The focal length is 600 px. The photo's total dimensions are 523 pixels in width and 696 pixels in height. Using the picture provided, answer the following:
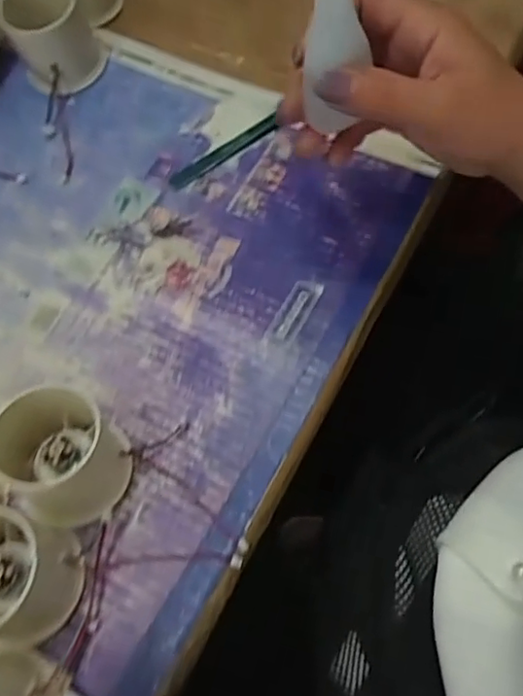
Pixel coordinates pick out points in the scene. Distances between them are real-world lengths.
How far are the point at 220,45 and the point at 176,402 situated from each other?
0.878ft

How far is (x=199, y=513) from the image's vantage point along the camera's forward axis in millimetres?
309

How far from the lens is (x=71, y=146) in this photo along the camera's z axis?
1.331 ft

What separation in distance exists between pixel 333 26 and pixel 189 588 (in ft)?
0.86

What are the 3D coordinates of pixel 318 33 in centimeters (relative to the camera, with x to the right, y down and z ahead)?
(2.4, -13.2, 24.9)

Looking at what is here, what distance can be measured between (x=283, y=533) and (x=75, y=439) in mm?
179

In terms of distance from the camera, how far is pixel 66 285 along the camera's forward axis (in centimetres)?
36.8

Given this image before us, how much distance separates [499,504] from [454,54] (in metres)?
0.23

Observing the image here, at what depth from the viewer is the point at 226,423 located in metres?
0.32

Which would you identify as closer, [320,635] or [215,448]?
[215,448]

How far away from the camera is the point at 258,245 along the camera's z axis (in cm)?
36.4

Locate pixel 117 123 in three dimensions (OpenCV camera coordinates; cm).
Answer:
(-9.9, -15.4, 41.5)

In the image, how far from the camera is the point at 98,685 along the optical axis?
28.3 centimetres

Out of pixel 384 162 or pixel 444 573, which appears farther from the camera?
pixel 384 162

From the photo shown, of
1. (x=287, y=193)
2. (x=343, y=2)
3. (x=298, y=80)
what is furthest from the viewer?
(x=287, y=193)

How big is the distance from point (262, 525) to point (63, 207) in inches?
9.31

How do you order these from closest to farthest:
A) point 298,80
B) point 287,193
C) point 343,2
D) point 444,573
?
point 343,2, point 298,80, point 444,573, point 287,193

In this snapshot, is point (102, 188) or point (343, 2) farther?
point (102, 188)

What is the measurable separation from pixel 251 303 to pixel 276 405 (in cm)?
6.2

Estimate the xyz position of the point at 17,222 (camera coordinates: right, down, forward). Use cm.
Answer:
(-15.5, -8.1, 39.0)

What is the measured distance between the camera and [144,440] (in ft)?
1.07

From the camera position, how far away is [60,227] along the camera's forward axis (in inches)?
15.23

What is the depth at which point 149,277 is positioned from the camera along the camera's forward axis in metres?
0.36
